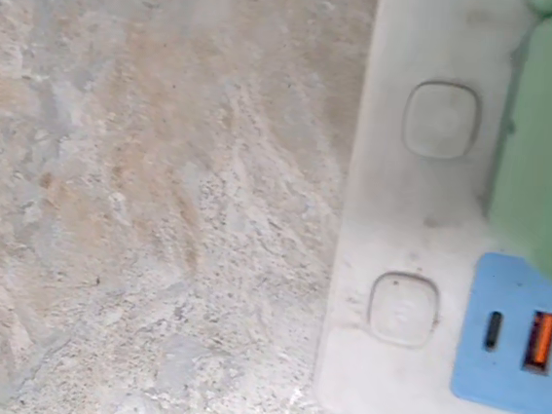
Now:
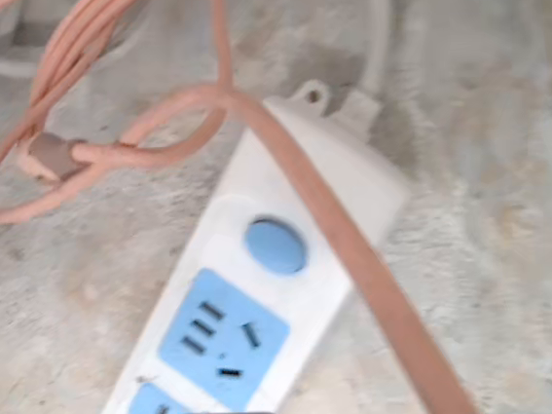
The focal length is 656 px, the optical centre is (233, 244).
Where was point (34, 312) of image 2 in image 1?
out of view
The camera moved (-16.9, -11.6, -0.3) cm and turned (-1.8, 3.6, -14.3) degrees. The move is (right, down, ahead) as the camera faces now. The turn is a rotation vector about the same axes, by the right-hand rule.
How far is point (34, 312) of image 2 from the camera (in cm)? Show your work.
In image 1: out of view, so can't triangulate
Estimated depth ~ 26.8 cm
